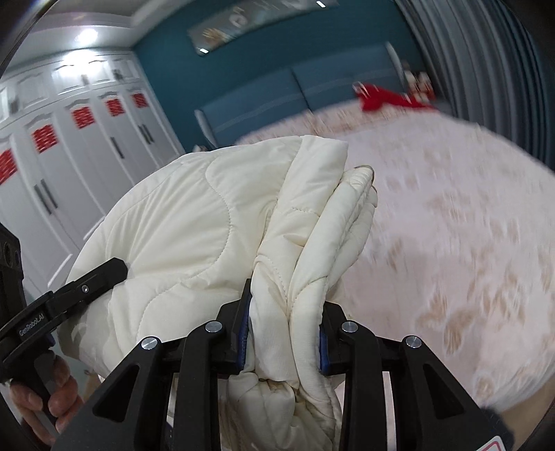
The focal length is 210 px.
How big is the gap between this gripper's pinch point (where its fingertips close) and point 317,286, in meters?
0.043

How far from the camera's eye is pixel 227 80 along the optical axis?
1562mm

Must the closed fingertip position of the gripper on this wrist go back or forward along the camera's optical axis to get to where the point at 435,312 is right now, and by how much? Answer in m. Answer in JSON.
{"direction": "forward", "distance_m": 0.125}

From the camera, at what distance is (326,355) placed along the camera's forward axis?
66 millimetres

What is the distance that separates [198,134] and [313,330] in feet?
7.395

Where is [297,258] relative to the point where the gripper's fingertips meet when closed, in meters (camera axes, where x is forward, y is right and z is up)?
(-0.024, 0.008, 0.025)

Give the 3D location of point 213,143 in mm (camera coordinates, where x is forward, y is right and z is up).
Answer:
(1761, -588, 814)

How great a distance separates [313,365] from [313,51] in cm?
202.2

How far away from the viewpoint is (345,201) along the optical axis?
4.52 inches

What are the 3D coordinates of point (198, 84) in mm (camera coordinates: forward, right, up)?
(1601, -774, 1431)

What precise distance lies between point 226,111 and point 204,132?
0.272m

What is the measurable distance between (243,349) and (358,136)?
1231mm

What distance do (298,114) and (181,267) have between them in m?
1.742

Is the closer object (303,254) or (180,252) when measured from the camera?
(303,254)

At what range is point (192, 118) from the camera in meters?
1.804

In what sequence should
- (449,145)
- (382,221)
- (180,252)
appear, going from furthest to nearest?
(449,145)
(382,221)
(180,252)

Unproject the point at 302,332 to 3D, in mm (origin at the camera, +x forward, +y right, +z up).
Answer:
(81, 10, -40)

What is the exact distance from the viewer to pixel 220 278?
126 mm

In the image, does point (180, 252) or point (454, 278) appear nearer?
point (180, 252)

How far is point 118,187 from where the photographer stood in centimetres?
120.3

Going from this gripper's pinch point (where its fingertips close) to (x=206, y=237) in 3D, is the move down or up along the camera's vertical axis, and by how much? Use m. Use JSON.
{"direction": "up", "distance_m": 0.034}

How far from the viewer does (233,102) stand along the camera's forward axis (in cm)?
158.4

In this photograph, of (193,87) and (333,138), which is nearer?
(333,138)

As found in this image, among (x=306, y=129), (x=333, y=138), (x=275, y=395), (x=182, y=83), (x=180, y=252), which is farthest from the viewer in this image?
(x=182, y=83)

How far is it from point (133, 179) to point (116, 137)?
15.57 inches

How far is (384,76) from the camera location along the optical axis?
4.106 feet

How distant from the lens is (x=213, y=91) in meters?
1.635
